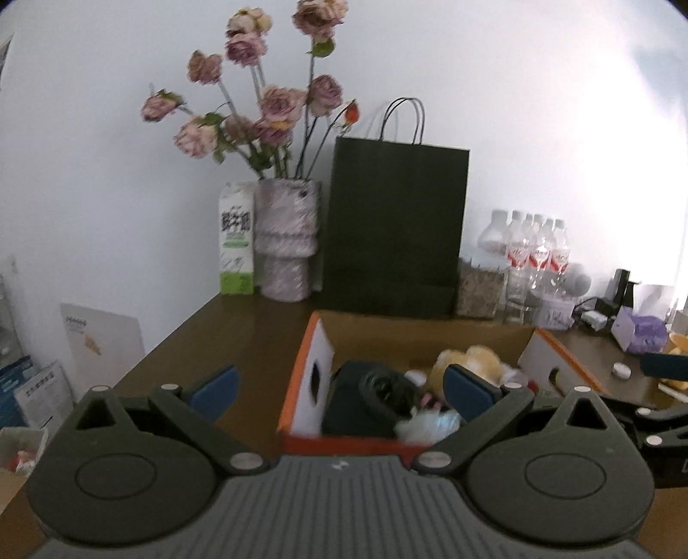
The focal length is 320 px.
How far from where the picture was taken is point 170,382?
357mm

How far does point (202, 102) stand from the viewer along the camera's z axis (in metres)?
0.625

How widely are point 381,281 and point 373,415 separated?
34.8 centimetres

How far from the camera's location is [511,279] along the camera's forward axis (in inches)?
24.29

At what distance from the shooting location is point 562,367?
333 mm

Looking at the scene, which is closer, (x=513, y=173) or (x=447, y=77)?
(x=447, y=77)

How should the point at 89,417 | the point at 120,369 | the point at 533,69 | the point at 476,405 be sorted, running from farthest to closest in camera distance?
the point at 120,369 > the point at 533,69 > the point at 476,405 > the point at 89,417

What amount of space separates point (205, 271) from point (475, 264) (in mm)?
627

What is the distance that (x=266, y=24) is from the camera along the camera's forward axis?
0.394 m

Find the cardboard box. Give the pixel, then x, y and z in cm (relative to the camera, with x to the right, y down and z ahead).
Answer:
(301, 387), at (-3.6, 9.0, 27.7)

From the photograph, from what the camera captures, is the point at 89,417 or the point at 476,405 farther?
the point at 476,405

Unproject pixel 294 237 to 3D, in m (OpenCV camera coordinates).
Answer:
(-0.088, -0.095, 0.594)

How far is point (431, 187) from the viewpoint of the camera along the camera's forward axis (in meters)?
0.549

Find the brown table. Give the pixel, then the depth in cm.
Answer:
[241,336], 49.6 cm

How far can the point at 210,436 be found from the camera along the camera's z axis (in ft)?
0.213

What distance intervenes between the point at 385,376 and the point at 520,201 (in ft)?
1.820

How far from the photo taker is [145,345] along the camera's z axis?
0.856m

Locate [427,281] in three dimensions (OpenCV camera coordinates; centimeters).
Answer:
(16.3, -1.1, 59.8)

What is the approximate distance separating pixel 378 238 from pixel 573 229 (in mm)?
520
